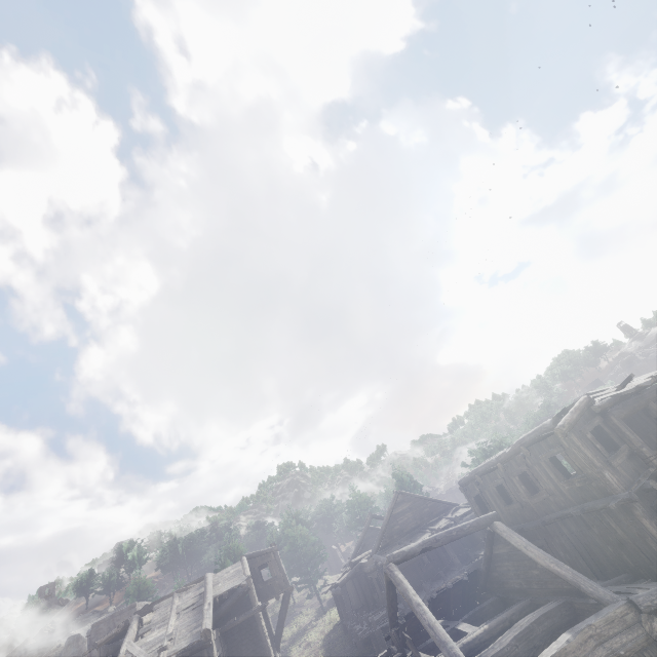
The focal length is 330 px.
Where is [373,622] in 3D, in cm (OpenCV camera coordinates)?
(273, 1796, 2006)

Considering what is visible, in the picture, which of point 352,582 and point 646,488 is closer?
point 646,488

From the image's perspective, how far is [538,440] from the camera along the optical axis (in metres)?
13.6

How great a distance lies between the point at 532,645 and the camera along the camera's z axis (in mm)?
9867

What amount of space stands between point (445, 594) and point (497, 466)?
617 cm

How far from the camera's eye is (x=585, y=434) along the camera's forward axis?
12438 mm

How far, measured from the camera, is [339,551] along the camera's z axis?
201ft

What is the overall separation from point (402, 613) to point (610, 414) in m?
17.8

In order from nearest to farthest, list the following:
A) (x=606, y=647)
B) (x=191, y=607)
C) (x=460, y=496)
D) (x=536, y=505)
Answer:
1. (x=606, y=647)
2. (x=536, y=505)
3. (x=191, y=607)
4. (x=460, y=496)

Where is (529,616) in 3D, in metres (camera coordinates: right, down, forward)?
(6.50, 9.33, 10.64)

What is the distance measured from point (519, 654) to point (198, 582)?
20837 mm

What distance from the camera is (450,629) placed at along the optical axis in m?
13.1

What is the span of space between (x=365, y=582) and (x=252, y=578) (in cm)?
992

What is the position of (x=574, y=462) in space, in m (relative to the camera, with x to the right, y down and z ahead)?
(9.27, 5.05, 12.38)

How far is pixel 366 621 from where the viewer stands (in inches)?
857

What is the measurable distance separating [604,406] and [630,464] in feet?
7.01

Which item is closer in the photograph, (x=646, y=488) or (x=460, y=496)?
(x=646, y=488)

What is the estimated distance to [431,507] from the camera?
27312 millimetres

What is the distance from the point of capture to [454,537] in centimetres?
1345

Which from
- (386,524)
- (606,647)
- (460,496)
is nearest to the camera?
(606,647)

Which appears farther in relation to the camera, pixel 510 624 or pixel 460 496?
pixel 460 496

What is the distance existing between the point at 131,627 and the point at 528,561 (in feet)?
75.2

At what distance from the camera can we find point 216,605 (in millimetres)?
21797
